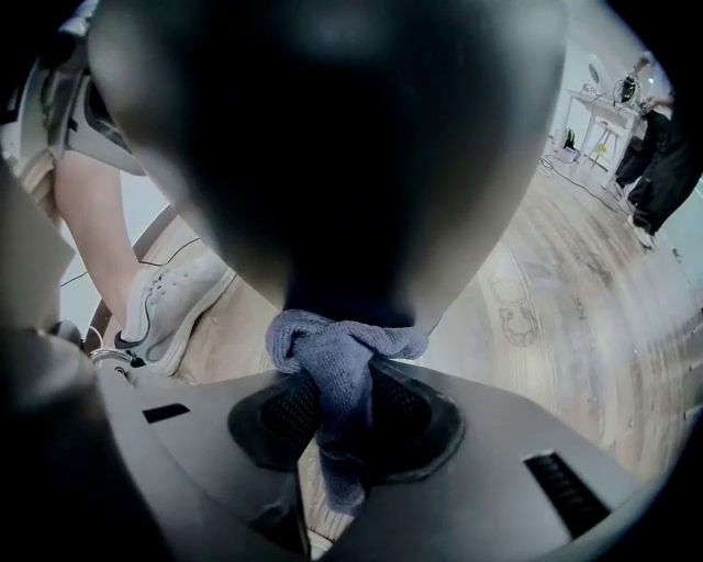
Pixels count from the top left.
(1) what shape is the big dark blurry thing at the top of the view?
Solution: rounded, narrowing toward the bottom
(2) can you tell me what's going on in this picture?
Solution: a fisheye wrist camera view shows gripper jaws around a bunched blue-grey cloth over a wood-look floor, with someone's leg and sneaker on the left and a person in dark trousers by a white table on the right.
(3) Out of the crumpled blue-grey cloth at 341,346 and the spot at pixel 214,267, which one is the farther away? Answer in a sentence.
Solution: Of the crumpled blue-grey cloth at 341,346 and the spot at pixel 214,267, the camera is farther from the spot at pixel 214,267.
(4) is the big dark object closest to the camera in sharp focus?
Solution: no, it's blurry
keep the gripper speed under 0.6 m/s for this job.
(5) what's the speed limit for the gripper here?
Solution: 0.6 m/s
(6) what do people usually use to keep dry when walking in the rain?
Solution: an umbrella or raincoat
